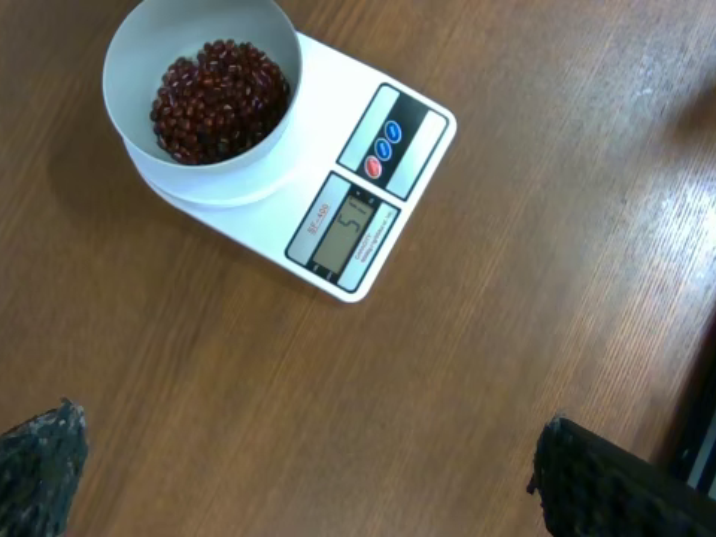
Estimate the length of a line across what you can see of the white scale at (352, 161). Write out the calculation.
Physical size ~ 15.3 cm
Edges: (235, 239), (341, 52)
Apparent size = sqrt((341 - 235)**2 + (239 - 52)**2) = 215 px
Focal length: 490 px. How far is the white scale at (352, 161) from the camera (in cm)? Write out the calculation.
Distance from the camera = focal length * physical size / apparent size = 490 * 15.3 / 215 = 34.9 cm
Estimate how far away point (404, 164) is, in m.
0.34
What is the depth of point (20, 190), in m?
0.38
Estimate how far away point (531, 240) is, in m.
0.34
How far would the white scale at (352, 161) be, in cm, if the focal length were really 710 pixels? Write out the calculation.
Distance from the camera = focal length * physical size / apparent size = 710 * 15.3 / 215 = 50.5 cm
